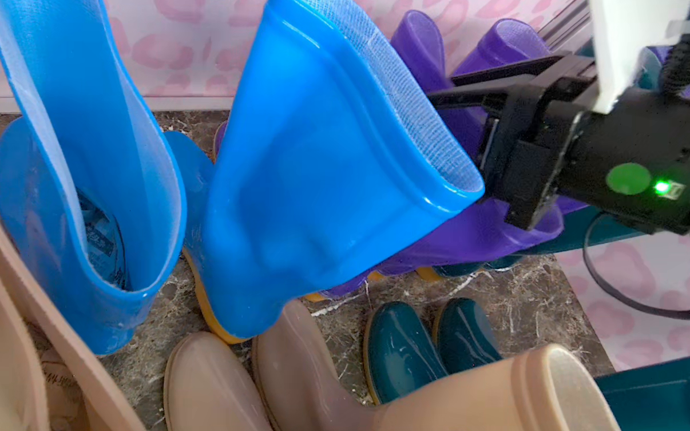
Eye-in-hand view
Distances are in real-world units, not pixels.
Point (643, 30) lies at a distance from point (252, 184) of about 0.214 metres.
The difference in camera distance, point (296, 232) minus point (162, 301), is -0.101 metres.
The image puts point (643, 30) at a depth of 0.217 metres.
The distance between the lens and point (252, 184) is 0.273 metres.
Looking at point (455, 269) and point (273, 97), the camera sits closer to point (273, 97).
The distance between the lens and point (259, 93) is 0.230 metres.
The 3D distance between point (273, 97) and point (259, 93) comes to 0.009 metres.
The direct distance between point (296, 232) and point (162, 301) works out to 0.198 metres.
